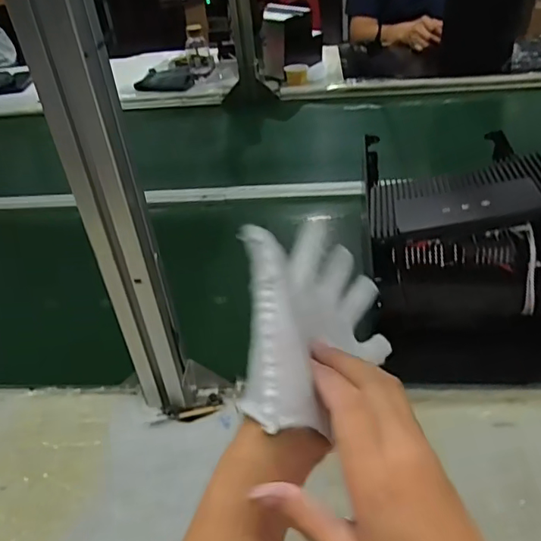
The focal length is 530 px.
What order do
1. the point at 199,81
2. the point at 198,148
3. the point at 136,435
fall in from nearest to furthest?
the point at 136,435
the point at 198,148
the point at 199,81

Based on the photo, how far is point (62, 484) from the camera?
19.81 inches

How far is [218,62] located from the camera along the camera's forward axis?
1.378 meters

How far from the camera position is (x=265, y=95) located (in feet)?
4.043

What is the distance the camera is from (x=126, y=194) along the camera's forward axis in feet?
1.313

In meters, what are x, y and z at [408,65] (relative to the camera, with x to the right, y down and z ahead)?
(0.377, -0.559, 1.452)

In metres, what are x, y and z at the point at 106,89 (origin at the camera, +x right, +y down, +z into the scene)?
(-0.114, -0.126, 0.370)

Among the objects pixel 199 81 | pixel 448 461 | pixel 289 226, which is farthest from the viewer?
pixel 199 81

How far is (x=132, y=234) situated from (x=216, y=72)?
1.058 m

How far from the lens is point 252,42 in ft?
3.952

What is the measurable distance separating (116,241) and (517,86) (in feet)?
3.642

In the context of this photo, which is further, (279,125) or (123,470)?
(279,125)

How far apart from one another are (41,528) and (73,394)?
0.480 feet

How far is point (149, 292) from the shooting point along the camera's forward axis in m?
0.455

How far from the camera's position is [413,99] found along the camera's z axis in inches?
48.63

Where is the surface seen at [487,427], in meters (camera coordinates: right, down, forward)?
(0.203, 0.147, 0.497)

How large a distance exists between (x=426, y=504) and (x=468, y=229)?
1.083ft

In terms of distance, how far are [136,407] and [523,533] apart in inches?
14.63

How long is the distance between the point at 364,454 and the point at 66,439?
14.82 inches

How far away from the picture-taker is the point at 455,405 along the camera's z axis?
519 millimetres

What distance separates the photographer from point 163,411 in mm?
550

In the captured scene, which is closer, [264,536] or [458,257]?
[264,536]

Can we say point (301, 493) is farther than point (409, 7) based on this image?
No
